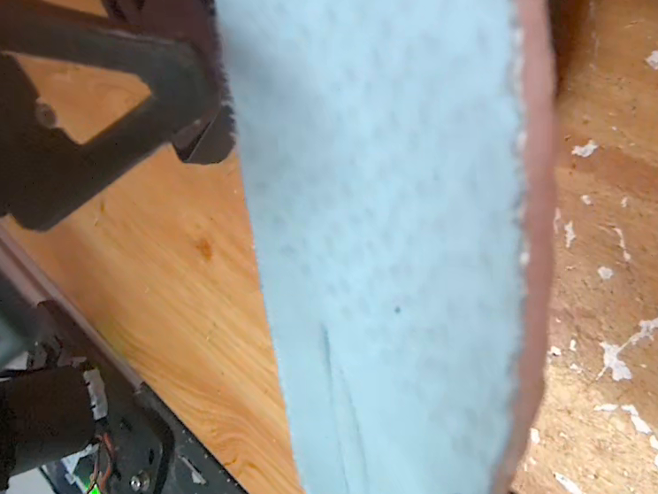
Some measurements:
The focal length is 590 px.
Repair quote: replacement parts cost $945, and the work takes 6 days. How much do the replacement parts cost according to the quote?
The replacement parts cost $945.
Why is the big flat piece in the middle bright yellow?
It isn't yellow; the big flat piece is light blue with a reddish-brown edge.
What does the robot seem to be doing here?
It seems to be handling a flat, light blue piece that looks like an insole above a wooden surface.
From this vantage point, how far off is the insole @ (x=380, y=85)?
About 75 millimetres from the camera.
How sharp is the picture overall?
Somewhat soft and blurry
